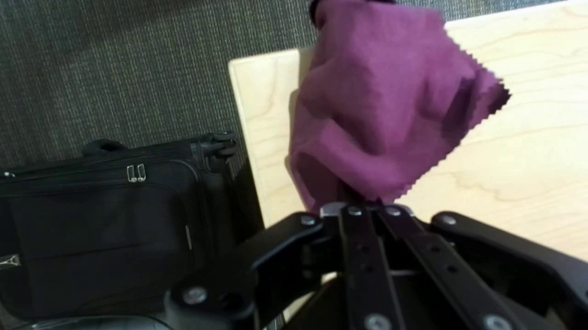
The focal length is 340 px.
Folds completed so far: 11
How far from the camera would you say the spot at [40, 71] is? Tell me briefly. About 820 millimeters.
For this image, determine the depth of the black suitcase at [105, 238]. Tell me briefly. I'd say 673 millimeters.
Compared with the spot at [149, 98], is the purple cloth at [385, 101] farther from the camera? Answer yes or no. no
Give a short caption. Gripper at a purple cloth over light wood
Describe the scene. A purple cloth with zigzag edges is bunched up over a light wooden surface, with a black gripper reaching in from the bottom. To the left, a black fabric suitcase or bag rests on a dark grey carpet.
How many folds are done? 11 folds
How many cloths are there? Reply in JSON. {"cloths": 1}
